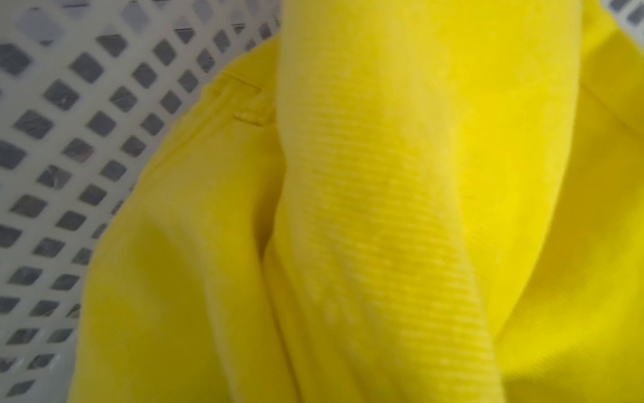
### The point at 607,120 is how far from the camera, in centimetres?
8.6 cm.

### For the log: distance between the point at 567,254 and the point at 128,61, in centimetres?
13.1 cm.

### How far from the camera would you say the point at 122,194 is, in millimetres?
119 mm.

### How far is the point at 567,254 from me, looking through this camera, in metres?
0.075 m.

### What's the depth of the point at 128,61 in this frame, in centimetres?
10.3 cm.

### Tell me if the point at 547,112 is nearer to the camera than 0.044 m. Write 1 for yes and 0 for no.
0

